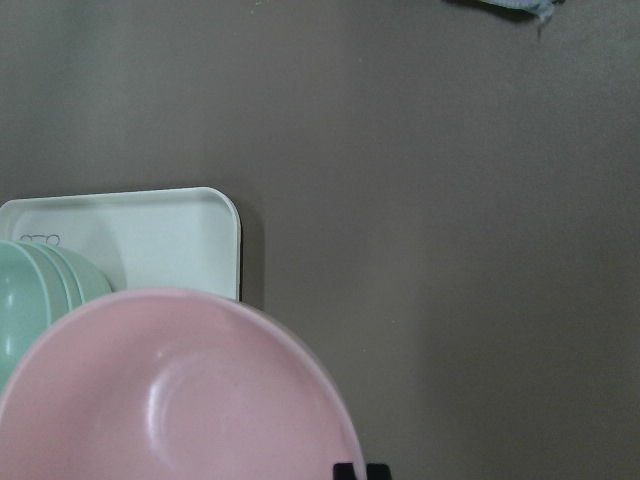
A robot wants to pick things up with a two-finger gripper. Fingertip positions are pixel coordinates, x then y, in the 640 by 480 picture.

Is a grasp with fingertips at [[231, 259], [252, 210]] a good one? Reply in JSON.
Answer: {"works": false, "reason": "slips"}

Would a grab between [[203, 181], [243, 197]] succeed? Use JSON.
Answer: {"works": false, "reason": "slips"}

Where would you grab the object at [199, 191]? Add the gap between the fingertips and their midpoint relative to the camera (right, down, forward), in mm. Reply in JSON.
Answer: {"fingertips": [[221, 216], [235, 185]], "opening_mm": 27, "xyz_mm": [-75, -30, 373]}

